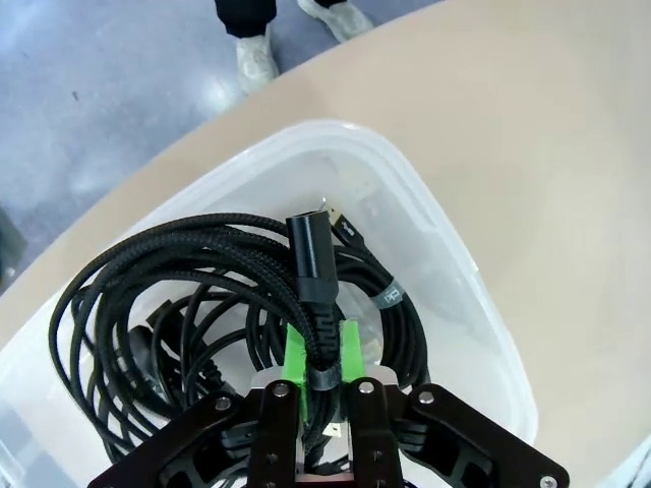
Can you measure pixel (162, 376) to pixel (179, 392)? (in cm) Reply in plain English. The actual distance between pixel (162, 376) and pixel (179, 392) is close to 1.4 centimetres.
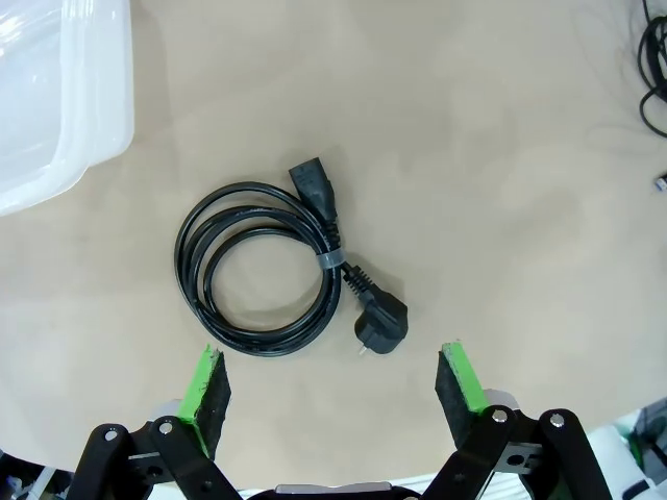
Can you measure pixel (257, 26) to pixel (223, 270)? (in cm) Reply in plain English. The actual distance between pixel (257, 26) and pixel (223, 270) is close to 18.8 centimetres.
